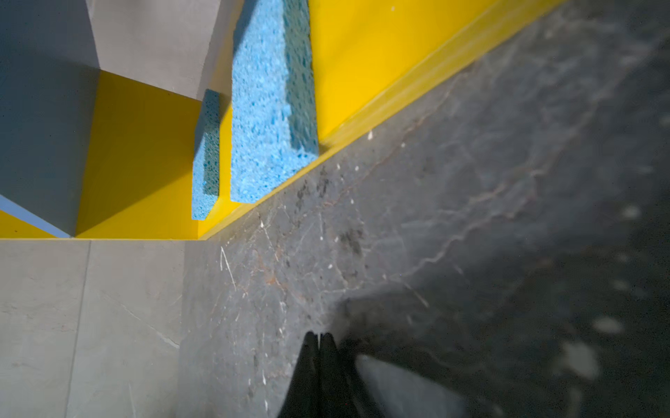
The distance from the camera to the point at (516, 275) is 2 inches.
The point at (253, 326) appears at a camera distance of 7 inches.
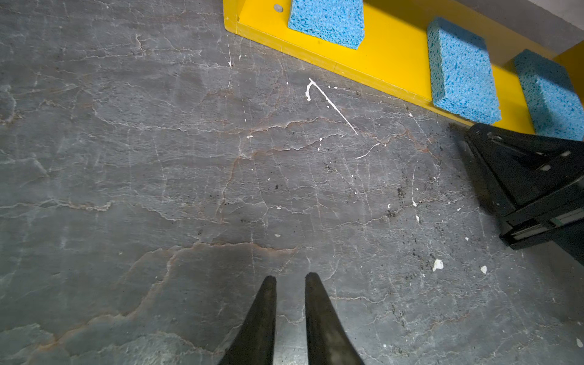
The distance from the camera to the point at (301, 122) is 7 inches.
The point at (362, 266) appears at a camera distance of 6 inches.
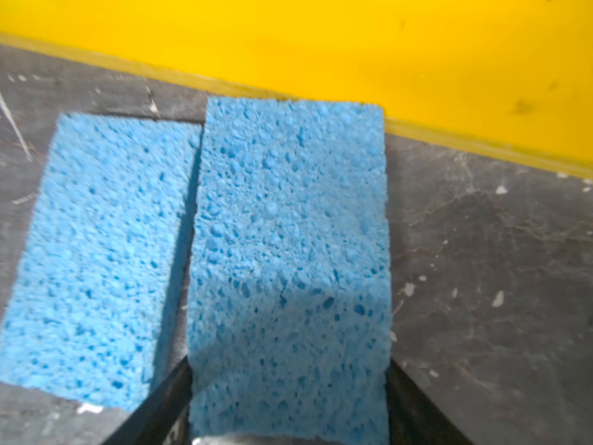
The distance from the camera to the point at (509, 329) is 4 inches.
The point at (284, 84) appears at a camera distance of 5 inches.
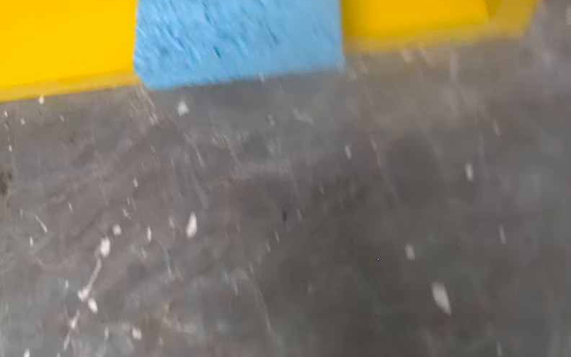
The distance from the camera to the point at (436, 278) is 6 inches.
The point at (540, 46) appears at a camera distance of 7 inches.
